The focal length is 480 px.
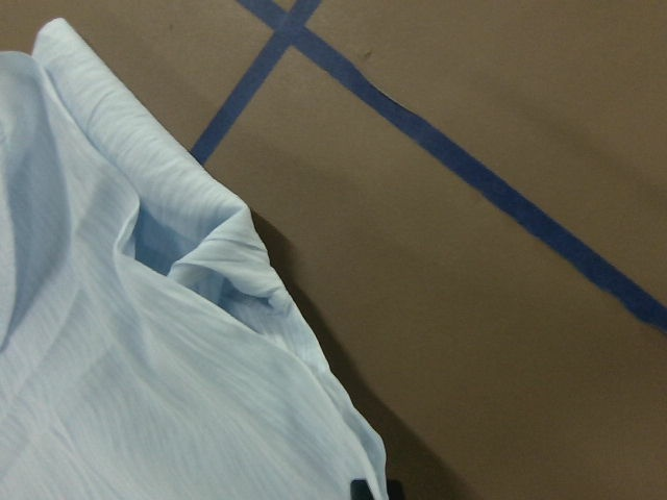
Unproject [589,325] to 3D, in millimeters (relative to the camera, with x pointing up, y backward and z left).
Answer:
(-30, -190, -100)

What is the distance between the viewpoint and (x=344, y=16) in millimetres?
213

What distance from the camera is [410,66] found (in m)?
0.206

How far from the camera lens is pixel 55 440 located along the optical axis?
0.728ft

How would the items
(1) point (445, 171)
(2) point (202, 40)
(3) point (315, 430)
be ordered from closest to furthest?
(3) point (315, 430), (1) point (445, 171), (2) point (202, 40)

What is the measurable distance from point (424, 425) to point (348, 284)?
68 millimetres

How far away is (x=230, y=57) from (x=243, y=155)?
0.047 m

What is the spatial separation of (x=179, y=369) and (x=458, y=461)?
12.3cm

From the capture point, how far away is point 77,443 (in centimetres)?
21.8

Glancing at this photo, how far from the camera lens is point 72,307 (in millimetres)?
223

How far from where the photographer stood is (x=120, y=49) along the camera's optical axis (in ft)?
0.799

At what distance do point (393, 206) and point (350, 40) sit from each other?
7.6 cm

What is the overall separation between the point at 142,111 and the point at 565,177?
191mm

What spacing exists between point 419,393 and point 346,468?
0.163ft

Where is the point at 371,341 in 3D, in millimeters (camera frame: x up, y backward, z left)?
(-41, -212, -16)

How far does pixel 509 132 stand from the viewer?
0.197 meters

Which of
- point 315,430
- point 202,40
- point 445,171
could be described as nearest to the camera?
point 315,430

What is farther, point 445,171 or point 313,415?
point 445,171

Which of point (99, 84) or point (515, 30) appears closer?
point (515, 30)

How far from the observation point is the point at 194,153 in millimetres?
233

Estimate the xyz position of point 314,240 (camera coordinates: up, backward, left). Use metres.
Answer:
(0.004, -0.218, 0.009)

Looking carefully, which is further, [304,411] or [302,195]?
[302,195]

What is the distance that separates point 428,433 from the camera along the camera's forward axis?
20.6 cm
